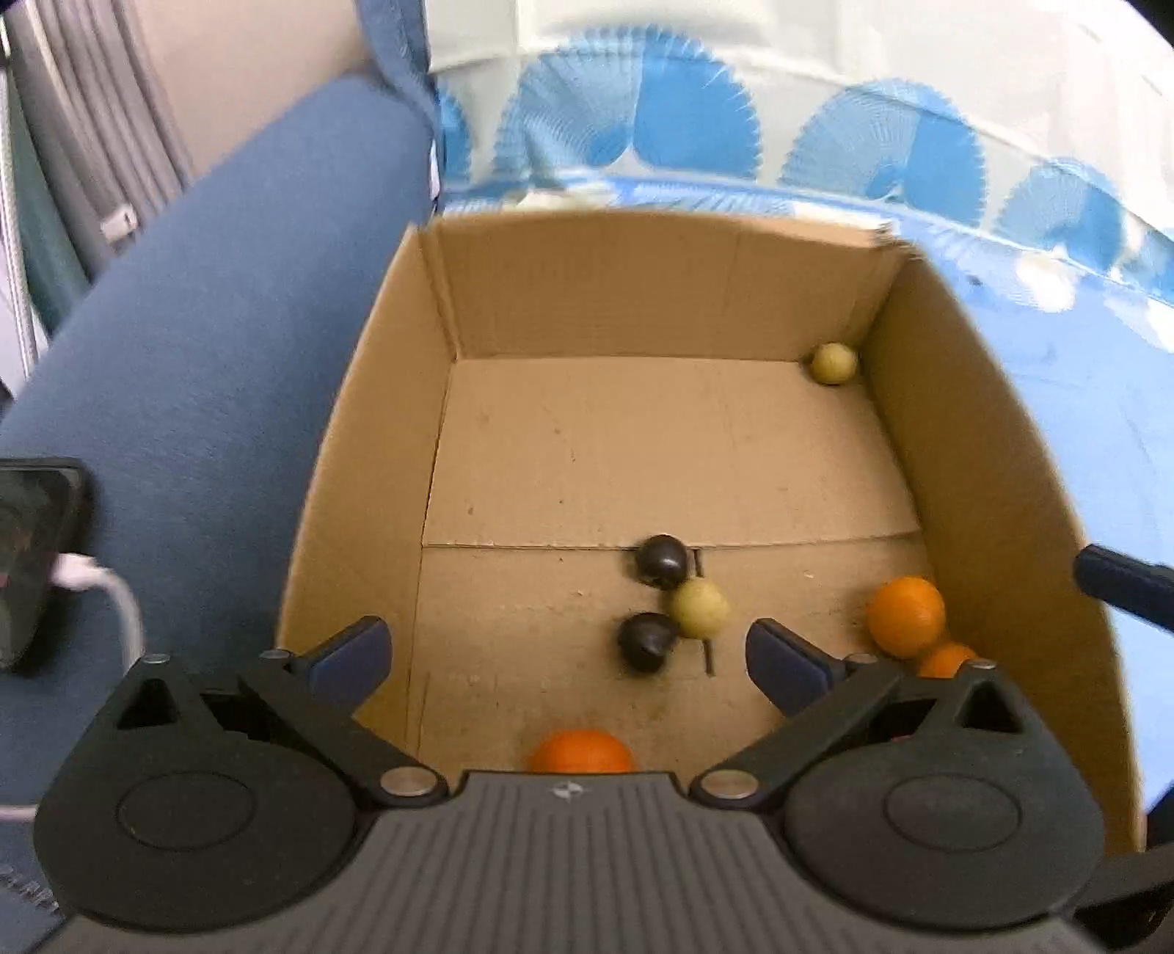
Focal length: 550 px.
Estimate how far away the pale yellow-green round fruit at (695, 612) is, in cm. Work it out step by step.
Physical size: about 2.5 cm
Endpoints: (678, 630), (718, 590)
Apparent size = sqrt((718 - 678)^2 + (630 - 590)^2) = 57 px
Depth = focal length * physical size / apparent size = 550 * 2.5 / 57 = 24.1 cm
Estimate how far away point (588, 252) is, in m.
0.269
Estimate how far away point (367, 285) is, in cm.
30.4
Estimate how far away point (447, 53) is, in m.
0.376
